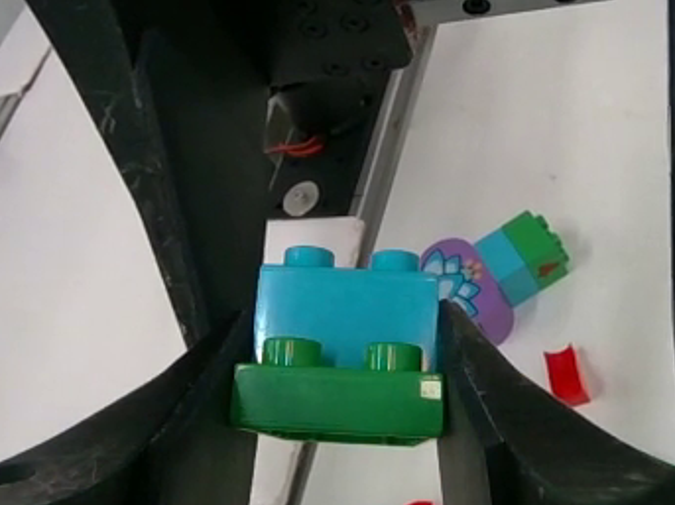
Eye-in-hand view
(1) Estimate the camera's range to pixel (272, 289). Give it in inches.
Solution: 5.4 inches
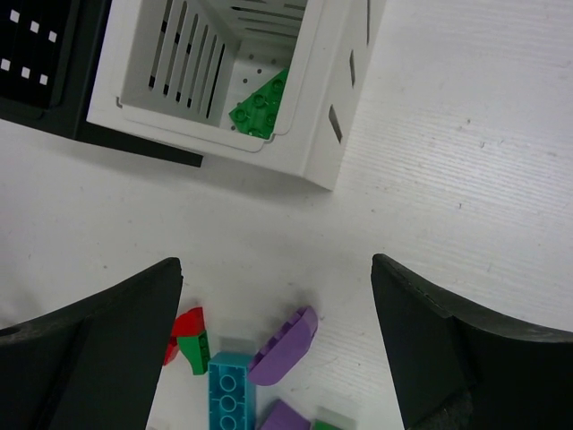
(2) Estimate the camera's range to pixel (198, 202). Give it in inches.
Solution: 11.5 inches
